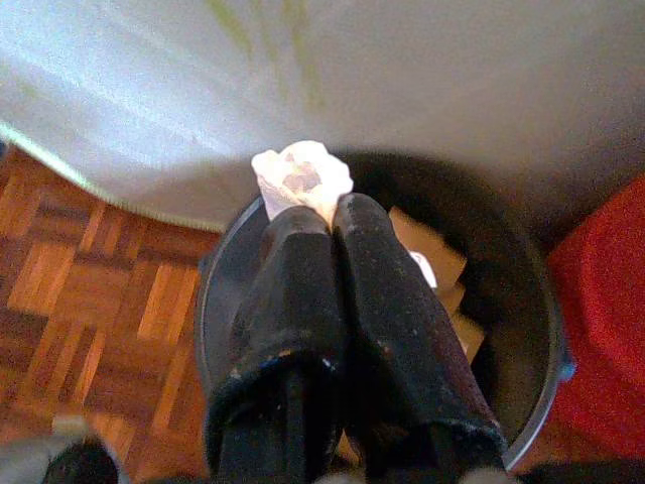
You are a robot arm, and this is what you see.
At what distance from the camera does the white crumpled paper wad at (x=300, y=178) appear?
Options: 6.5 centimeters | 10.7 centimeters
10.7 centimeters

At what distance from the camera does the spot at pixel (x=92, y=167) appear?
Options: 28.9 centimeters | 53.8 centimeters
53.8 centimeters

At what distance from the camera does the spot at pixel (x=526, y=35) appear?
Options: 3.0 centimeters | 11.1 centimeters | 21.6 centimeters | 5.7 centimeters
21.6 centimeters

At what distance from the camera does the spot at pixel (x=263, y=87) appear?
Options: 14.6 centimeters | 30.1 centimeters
30.1 centimeters

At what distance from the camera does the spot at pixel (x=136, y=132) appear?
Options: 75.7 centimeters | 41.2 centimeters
41.2 centimeters

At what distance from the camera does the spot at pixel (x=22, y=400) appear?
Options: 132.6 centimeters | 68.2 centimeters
68.2 centimeters

